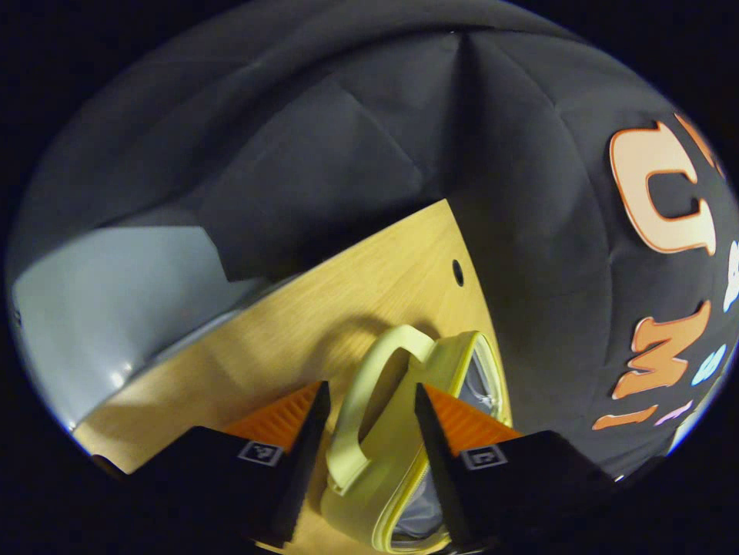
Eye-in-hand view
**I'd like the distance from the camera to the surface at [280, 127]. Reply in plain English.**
Close to 0.451 m.

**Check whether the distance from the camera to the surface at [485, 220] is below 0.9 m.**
yes

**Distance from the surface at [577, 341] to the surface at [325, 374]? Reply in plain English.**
Around 0.696 m.

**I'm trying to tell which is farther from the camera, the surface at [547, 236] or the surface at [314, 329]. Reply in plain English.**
The surface at [547, 236], by depth.

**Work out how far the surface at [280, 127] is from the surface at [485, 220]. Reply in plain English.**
Best guess: 0.542 m.

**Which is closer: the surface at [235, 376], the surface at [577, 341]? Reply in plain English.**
The nearer one is the surface at [235, 376].

